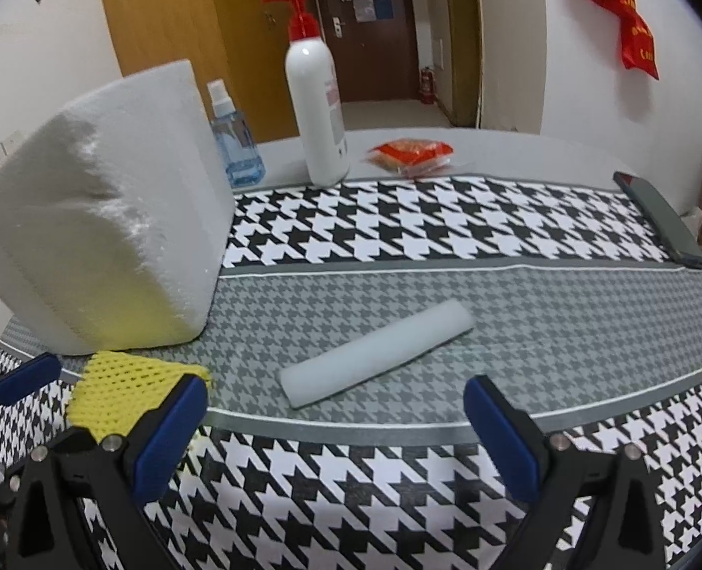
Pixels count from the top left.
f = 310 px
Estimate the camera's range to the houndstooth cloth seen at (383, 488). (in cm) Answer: 11.4 cm
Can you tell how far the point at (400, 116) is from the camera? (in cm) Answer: 266.7 cm
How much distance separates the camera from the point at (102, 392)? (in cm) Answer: 14.3 cm
